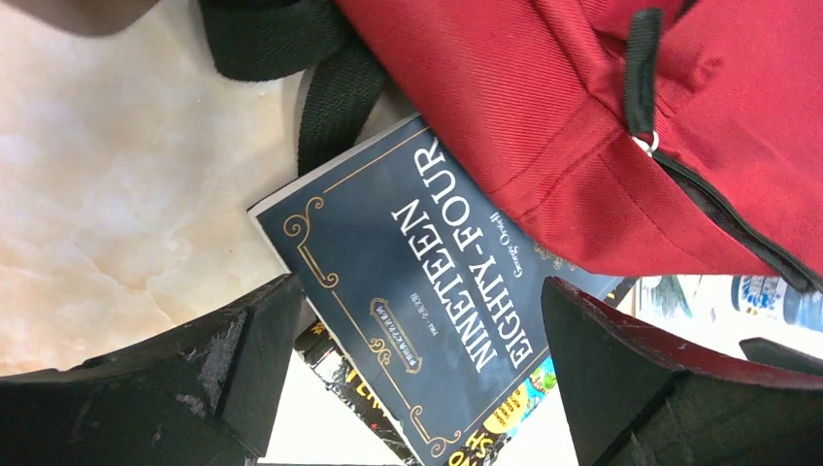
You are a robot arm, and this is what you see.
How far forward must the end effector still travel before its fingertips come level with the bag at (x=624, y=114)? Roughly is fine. 6 cm or so.
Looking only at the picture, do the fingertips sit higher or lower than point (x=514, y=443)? The fingertips are higher in the picture.
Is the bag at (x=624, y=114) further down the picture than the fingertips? No.
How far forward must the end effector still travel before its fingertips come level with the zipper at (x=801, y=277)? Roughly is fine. 3 cm or so.
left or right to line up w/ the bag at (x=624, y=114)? From what I can see, right.
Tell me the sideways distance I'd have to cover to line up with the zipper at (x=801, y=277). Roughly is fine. Best guess: 18 cm to the right.
